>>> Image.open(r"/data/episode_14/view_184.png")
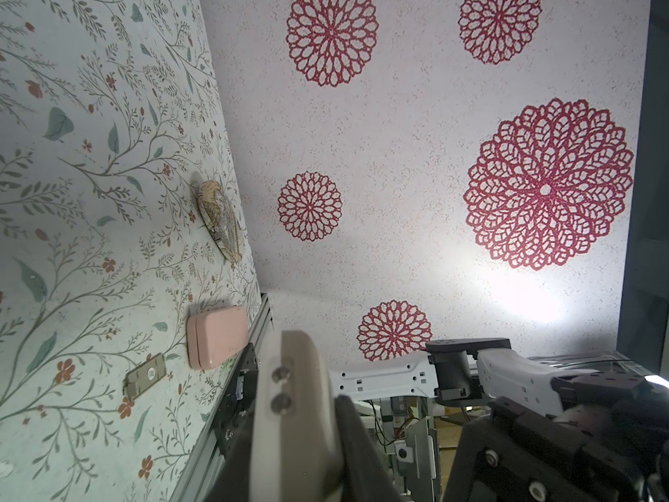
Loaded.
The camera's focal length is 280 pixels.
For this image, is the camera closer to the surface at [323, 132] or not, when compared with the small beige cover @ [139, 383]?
no

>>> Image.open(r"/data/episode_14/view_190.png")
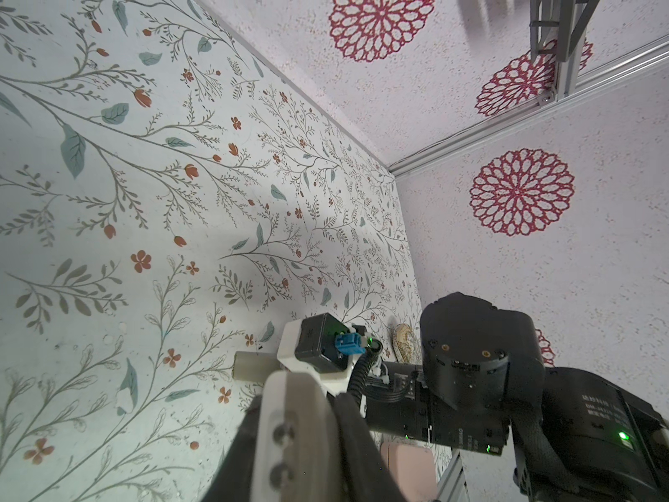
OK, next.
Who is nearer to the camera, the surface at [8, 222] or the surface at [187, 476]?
surface at [8, 222]

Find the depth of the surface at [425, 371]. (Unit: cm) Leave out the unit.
22

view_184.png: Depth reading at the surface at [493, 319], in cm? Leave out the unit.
83

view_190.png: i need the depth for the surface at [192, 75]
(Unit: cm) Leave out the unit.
31

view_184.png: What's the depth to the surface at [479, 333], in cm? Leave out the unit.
84

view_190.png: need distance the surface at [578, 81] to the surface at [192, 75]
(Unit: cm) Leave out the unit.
82

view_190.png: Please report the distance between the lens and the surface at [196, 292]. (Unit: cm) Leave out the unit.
25

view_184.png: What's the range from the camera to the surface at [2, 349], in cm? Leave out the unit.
15

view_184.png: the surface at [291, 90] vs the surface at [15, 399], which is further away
surface at [291, 90]

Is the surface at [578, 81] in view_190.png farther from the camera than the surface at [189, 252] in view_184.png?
yes

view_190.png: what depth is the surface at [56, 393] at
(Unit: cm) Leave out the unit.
16

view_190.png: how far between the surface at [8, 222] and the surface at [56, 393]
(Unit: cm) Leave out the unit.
11

